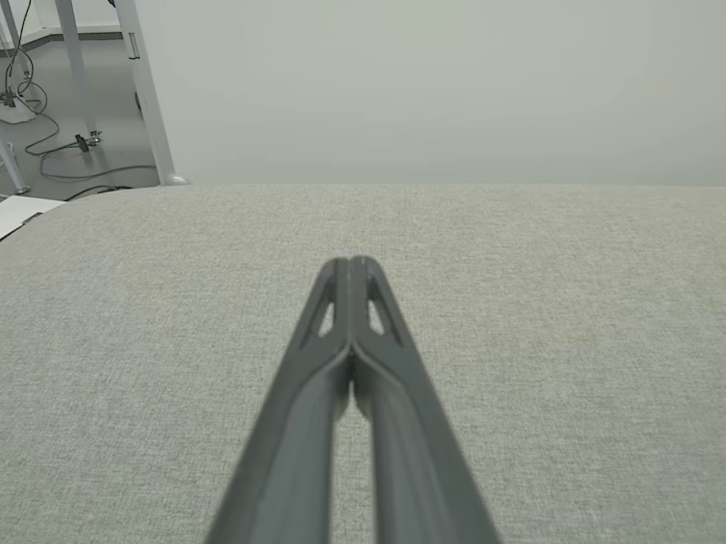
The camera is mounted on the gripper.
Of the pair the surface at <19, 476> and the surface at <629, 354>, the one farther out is the surface at <629, 354>.
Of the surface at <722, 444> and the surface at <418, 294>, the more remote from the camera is the surface at <418, 294>.
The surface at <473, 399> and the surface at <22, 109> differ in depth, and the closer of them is the surface at <473, 399>.
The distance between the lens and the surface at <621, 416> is 0.25 metres.
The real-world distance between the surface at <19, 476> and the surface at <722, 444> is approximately 0.33 metres.
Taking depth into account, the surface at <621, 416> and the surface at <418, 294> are 0.13 metres apart.
